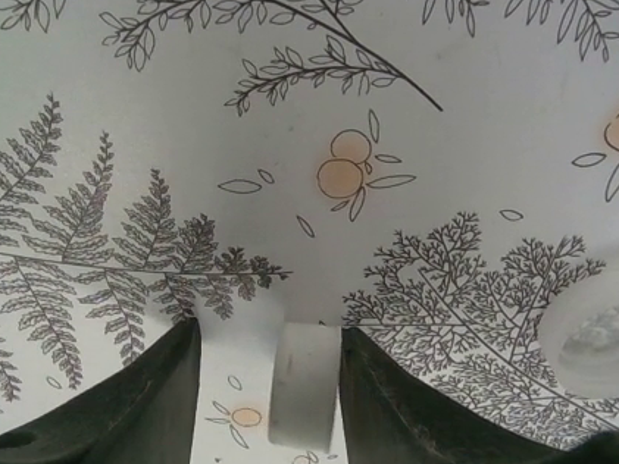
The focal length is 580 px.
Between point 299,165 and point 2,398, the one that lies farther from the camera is point 2,398.
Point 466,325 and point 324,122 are 2.7 inches apart.
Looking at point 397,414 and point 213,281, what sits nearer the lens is point 397,414.
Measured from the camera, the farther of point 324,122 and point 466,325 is point 466,325.
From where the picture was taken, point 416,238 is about 5.4 inches away.
